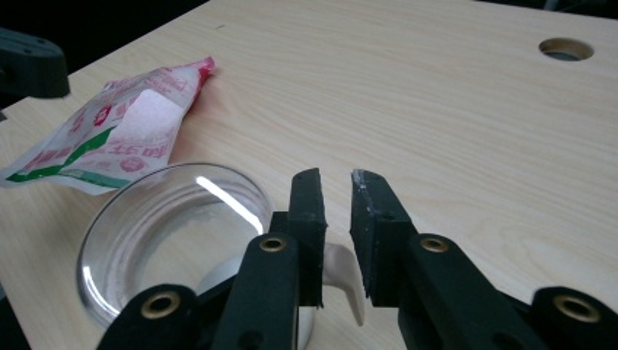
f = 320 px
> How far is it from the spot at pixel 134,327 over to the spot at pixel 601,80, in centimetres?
About 41.8 centimetres.
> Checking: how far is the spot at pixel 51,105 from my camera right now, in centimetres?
Its depth is about 41.3 centimetres.
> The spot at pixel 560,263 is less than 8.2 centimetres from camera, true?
no
